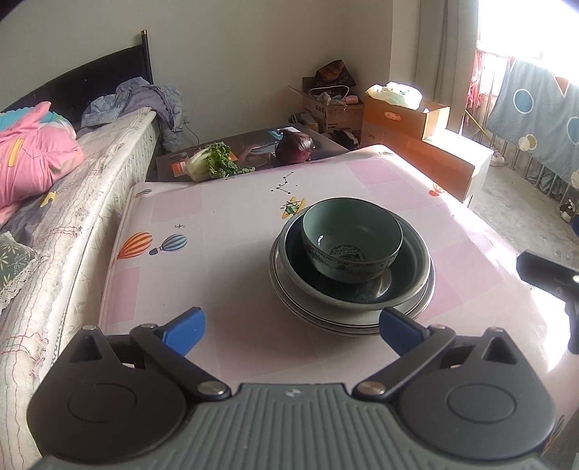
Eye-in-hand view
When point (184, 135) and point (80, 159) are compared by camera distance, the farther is point (184, 135).
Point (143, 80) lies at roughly 123.3 cm from the camera.
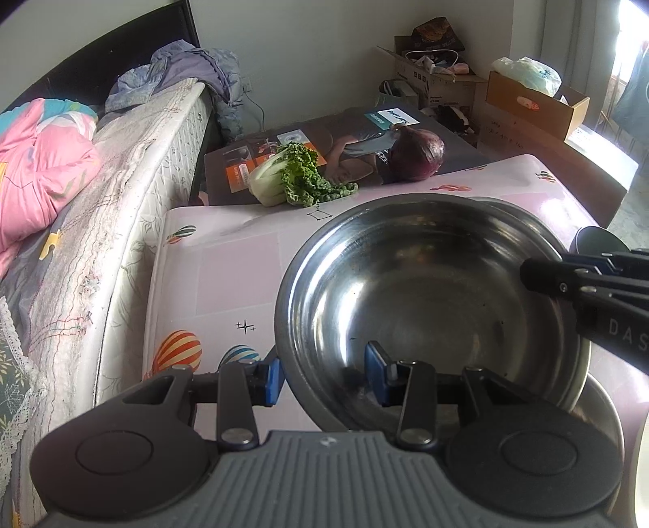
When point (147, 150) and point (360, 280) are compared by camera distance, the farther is point (147, 150).
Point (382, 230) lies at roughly 17.5 cm from the camera.
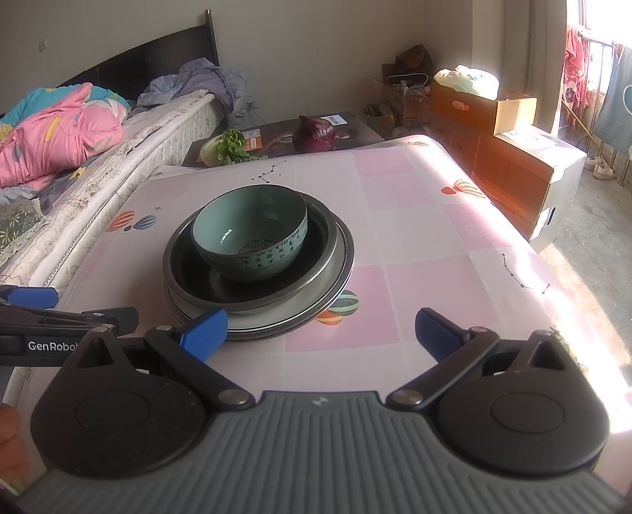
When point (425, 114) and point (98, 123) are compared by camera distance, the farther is point (425, 114).
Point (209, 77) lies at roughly 132.6 cm from the camera.
